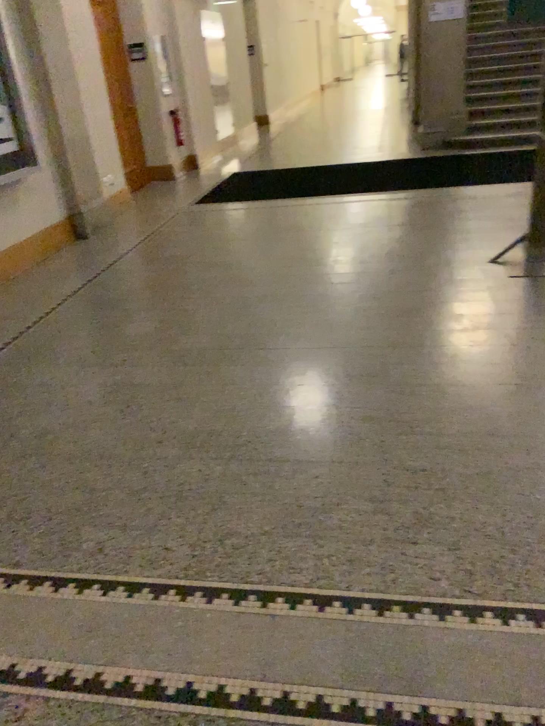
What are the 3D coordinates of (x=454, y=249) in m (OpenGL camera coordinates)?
(1.34, 0.78, -4.41)

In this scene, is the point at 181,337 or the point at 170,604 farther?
the point at 181,337

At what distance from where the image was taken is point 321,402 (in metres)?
2.66

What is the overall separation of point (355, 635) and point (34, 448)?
1598 mm

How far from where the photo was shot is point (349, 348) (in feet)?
10.2

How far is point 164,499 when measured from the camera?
216 cm

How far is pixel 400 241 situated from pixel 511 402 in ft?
8.07

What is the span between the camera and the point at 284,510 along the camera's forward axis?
6.72 feet

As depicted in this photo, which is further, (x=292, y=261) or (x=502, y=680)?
(x=292, y=261)

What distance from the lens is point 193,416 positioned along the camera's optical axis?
2.66 m

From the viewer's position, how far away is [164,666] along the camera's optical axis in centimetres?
155

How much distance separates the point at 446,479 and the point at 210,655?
3.31 ft

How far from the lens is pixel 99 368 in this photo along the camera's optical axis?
10.4 feet

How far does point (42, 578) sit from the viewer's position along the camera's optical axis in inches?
73.1

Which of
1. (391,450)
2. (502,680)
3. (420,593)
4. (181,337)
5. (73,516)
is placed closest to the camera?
(502,680)

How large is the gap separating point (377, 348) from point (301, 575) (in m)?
1.55

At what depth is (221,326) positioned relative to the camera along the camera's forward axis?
3.55 meters

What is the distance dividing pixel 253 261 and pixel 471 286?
1679 millimetres

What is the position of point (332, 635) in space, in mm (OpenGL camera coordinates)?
(161, -740, -1584)

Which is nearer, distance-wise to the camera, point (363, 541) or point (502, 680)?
point (502, 680)

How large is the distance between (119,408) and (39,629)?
122cm

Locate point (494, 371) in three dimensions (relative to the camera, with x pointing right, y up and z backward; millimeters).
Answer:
(1027, -76, -2770)

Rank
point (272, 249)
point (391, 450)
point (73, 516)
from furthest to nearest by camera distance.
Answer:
point (272, 249) → point (391, 450) → point (73, 516)
